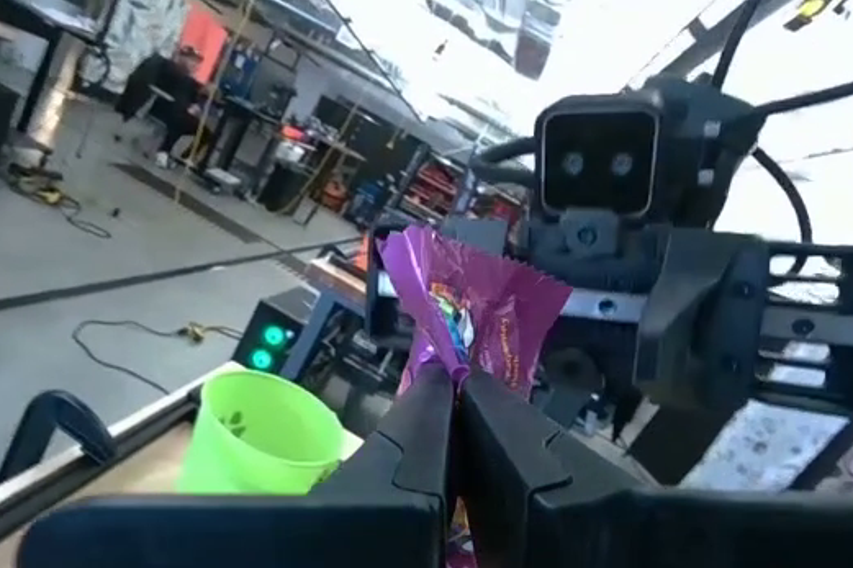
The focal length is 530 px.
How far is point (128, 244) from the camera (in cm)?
338.3
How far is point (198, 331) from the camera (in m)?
2.788
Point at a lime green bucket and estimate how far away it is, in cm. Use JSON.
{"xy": [277, 441], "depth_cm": 57.8}
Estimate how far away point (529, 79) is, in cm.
487.3
